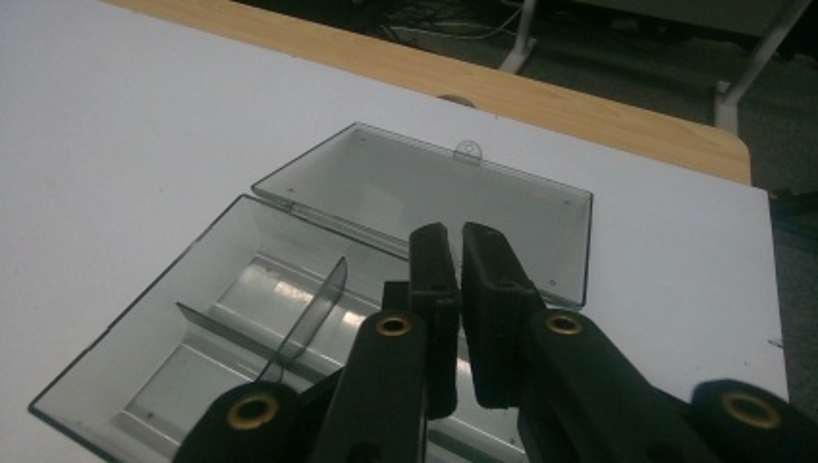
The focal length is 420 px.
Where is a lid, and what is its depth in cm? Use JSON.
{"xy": [377, 184], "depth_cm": 29.3}
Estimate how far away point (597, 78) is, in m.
1.699
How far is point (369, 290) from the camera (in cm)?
23.6
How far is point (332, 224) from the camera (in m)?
0.215
